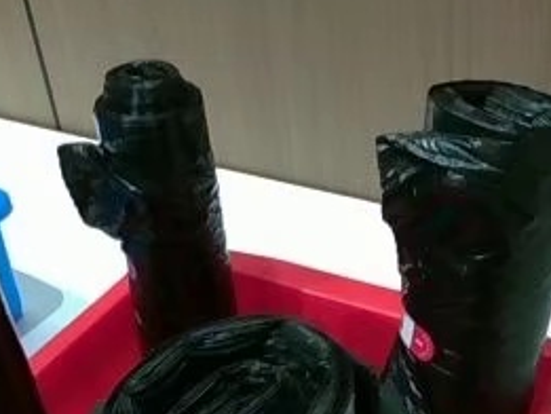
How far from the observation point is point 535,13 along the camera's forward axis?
39.9 cm

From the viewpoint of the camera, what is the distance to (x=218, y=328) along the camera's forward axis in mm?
151

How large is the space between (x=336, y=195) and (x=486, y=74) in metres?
0.133

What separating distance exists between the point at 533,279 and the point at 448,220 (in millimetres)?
28

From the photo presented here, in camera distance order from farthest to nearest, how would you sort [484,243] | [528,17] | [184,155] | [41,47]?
1. [41,47]
2. [528,17]
3. [184,155]
4. [484,243]

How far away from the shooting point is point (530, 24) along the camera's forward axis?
15.87 inches

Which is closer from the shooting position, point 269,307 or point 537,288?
point 537,288

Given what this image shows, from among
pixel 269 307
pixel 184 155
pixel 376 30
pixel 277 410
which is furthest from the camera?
pixel 376 30

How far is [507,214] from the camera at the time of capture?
22.2 centimetres

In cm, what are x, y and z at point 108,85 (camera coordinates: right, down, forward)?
(-5.9, -4.3, 28.8)

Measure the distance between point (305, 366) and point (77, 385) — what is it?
0.626 feet

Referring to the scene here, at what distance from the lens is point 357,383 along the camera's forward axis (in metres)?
0.147

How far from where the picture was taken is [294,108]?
509 mm

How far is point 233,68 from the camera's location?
0.520m

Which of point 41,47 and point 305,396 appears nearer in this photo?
point 305,396

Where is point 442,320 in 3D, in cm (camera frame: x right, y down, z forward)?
(4.8, 3.3, 24.7)

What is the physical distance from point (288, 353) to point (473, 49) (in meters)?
0.314

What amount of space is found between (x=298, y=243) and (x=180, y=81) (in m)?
0.218

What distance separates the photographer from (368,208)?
0.507m

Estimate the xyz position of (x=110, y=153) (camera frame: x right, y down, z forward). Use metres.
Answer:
(-0.056, -0.019, 0.282)

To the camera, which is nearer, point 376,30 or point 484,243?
point 484,243

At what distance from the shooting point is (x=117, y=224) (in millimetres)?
295

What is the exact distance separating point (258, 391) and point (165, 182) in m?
0.148
